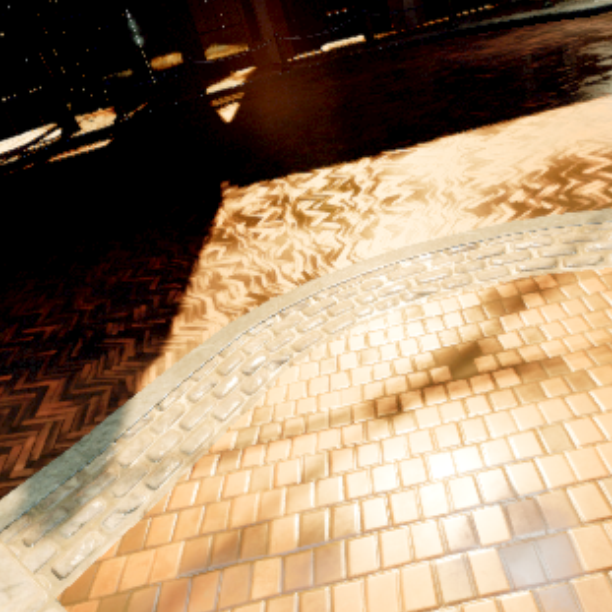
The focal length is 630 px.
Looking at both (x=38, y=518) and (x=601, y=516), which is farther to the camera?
(x=38, y=518)

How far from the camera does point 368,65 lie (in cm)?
1448

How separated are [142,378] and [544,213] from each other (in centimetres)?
334

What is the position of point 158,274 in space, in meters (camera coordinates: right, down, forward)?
(-1.35, -0.29, 6.13)

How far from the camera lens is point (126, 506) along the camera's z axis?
3.06 m

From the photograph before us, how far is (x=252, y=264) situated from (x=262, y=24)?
47.1ft

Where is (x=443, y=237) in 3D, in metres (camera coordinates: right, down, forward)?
(1.11, -0.55, 4.94)

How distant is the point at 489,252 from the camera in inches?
177

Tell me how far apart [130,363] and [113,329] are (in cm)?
71

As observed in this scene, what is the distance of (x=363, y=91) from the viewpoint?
11859mm

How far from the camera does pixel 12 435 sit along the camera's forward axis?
4239 millimetres

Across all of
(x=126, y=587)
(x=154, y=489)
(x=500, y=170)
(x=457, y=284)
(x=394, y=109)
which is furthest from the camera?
(x=394, y=109)

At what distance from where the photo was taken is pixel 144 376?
4434 mm

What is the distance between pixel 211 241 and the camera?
6590 mm

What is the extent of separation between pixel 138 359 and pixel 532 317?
2.76 metres

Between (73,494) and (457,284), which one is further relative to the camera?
(457,284)

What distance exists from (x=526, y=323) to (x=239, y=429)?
5.79 feet

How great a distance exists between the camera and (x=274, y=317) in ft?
15.0

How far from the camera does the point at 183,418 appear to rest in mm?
3661

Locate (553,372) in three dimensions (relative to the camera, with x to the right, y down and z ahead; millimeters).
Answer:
(1275, 344, 3086)

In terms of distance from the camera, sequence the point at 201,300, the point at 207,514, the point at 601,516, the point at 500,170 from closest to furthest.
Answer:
1. the point at 601,516
2. the point at 207,514
3. the point at 201,300
4. the point at 500,170

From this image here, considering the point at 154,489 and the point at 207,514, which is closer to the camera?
the point at 207,514

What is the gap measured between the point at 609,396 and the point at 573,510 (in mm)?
721
